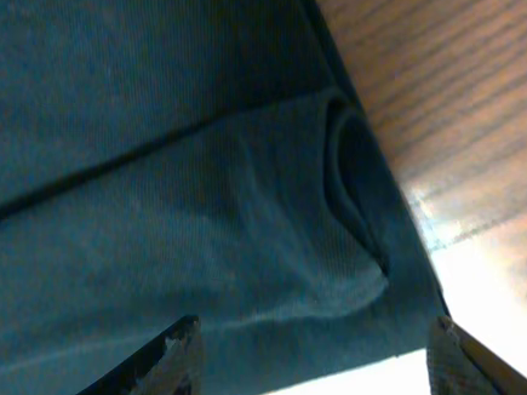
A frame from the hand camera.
fingertips to the dark fabric at (224, 217): 2.0 inches.
